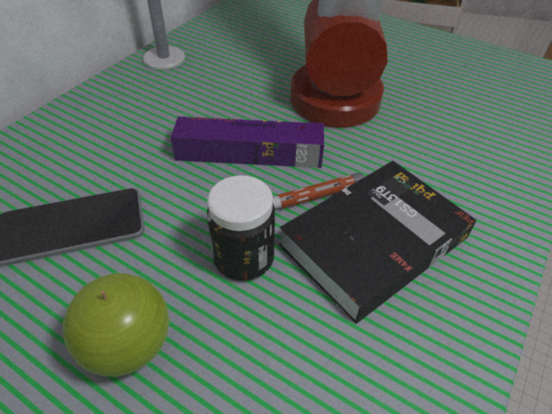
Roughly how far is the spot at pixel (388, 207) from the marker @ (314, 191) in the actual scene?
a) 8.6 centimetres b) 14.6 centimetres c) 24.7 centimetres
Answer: a
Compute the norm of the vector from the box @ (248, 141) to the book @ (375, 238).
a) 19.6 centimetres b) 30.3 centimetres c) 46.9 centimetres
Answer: a
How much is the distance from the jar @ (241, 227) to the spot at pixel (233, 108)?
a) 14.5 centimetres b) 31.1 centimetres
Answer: b
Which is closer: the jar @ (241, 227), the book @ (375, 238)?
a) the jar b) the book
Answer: a
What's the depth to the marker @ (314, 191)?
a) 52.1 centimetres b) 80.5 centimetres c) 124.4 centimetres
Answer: a
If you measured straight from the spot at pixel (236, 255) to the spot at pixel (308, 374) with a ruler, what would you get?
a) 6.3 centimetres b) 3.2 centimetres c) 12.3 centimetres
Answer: c
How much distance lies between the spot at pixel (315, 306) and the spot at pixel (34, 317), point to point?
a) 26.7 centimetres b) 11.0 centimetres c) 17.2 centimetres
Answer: a
